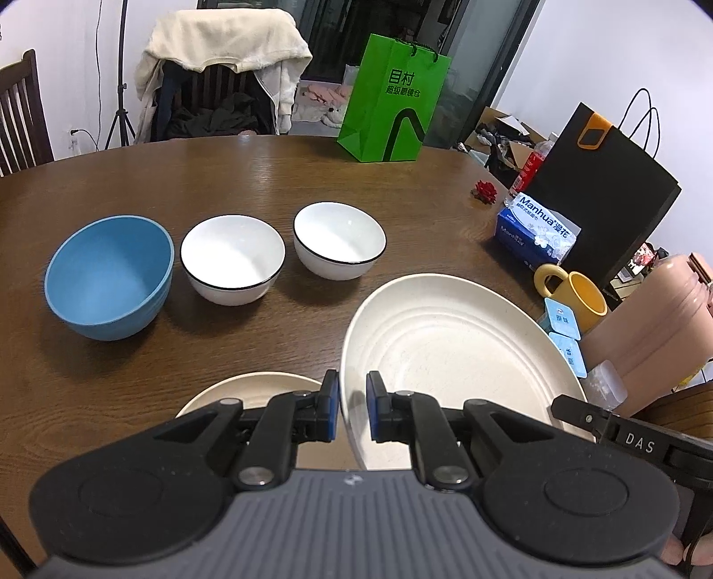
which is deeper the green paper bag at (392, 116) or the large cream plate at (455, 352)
The green paper bag is the more distant one.
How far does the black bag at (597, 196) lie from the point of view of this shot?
It's 0.488 m away.
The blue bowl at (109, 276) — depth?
Somewhere near 0.316 m.
